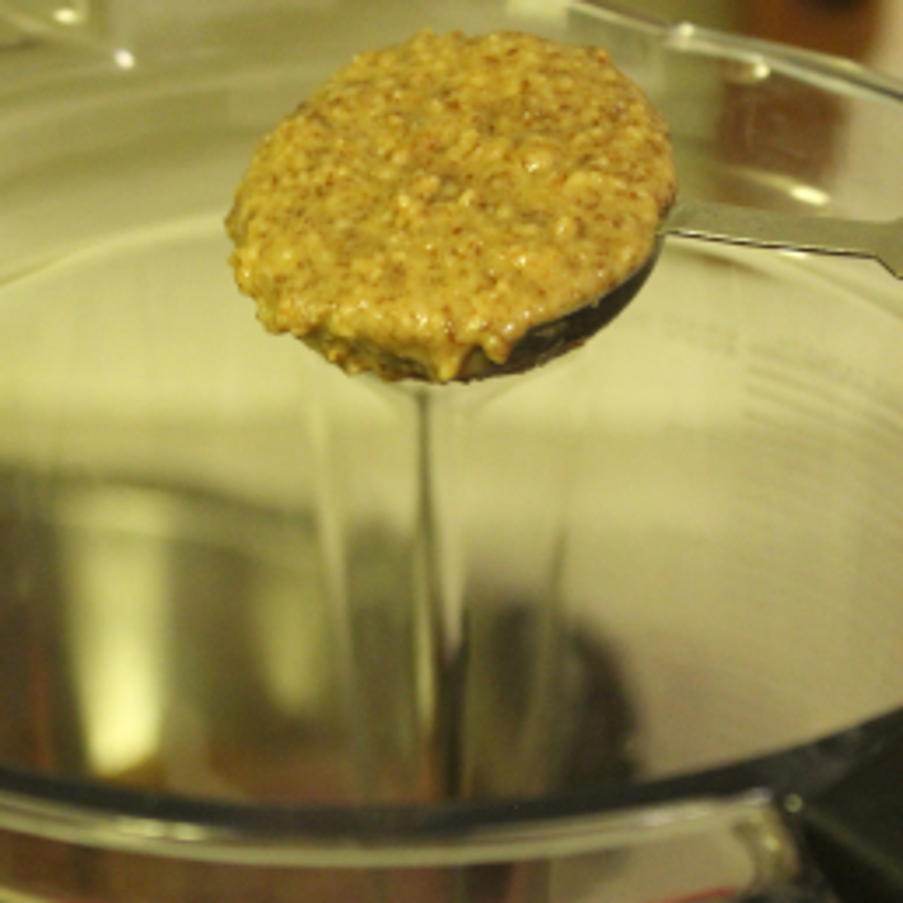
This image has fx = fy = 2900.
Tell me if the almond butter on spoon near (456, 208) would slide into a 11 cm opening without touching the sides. yep
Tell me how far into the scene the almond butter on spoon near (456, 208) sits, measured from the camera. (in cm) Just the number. 29.8
